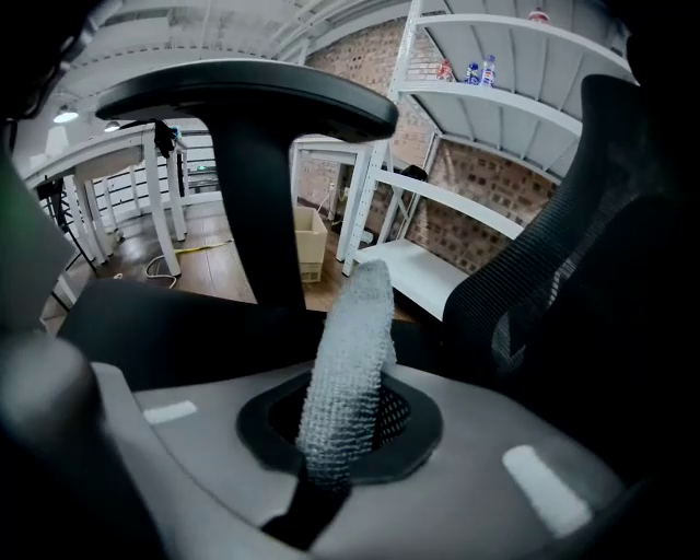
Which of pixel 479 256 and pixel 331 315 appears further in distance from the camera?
pixel 479 256

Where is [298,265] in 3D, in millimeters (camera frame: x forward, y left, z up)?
(165, 50, 11)

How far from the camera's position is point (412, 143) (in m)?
1.025

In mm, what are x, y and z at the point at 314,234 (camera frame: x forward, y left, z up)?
(720, 145, 186)

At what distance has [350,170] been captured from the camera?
1505 mm

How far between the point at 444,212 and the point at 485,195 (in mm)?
301

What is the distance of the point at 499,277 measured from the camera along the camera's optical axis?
0.416ft

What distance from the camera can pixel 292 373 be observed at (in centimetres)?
7.7

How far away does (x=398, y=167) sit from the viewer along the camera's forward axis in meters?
1.016

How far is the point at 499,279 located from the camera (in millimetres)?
126

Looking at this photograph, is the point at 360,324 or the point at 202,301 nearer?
the point at 360,324

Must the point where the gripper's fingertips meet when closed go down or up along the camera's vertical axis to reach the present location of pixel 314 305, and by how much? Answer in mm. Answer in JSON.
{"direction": "down", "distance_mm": 93}

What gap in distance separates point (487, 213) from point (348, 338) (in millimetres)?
635

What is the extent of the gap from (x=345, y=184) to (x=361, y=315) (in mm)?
1823

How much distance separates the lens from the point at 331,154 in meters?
0.958

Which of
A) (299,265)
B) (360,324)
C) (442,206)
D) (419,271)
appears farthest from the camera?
(442,206)

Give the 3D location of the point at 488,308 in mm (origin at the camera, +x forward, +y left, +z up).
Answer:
(133, -141, -33)

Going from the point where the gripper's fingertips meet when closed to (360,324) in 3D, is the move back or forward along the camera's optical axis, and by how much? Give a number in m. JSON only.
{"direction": "back", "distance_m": 0.027}

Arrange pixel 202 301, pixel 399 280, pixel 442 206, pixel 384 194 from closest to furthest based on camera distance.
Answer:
pixel 202 301
pixel 399 280
pixel 442 206
pixel 384 194

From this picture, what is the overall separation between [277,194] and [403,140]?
148.4cm

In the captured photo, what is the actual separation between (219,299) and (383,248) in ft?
3.235

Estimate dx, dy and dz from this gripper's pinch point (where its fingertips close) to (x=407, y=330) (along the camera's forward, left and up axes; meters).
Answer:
(0.069, -0.076, -0.009)

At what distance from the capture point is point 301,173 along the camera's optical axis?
6.956 ft

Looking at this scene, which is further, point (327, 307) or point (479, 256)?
point (479, 256)

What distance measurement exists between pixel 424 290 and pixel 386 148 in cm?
69.4

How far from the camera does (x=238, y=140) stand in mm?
83

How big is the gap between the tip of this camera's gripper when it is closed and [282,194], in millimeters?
125
